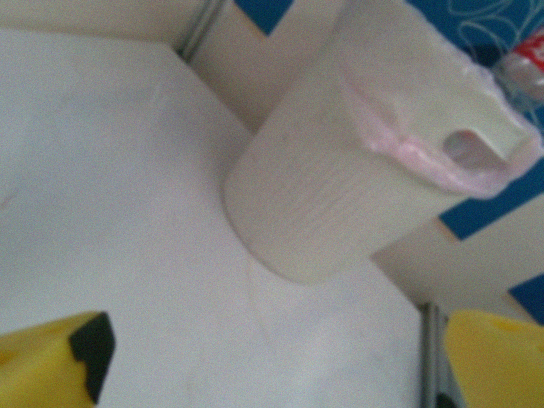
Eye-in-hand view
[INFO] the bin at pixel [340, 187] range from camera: 34 cm
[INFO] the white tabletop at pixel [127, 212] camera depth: 35 cm
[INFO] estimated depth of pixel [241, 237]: 43 cm
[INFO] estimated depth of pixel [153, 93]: 51 cm
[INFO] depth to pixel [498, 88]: 26 cm
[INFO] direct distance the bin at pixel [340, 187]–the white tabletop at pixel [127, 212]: 22 cm
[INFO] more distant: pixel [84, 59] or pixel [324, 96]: pixel [84, 59]
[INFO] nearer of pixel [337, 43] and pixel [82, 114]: pixel [337, 43]
